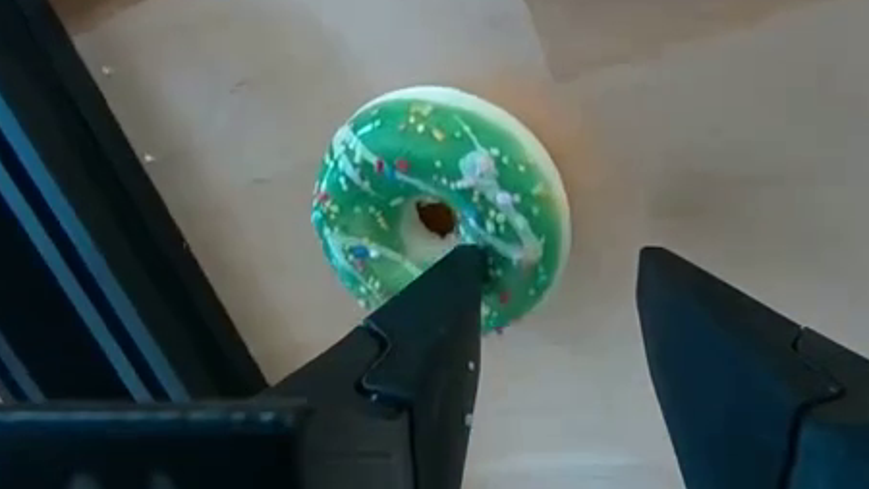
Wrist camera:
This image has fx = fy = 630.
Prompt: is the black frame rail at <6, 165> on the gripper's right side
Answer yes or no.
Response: no

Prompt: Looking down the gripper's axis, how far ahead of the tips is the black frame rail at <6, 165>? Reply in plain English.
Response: Counting only the direction the gripper points, the black frame rail at <6, 165> is ahead of the jaw tips by 24 mm.

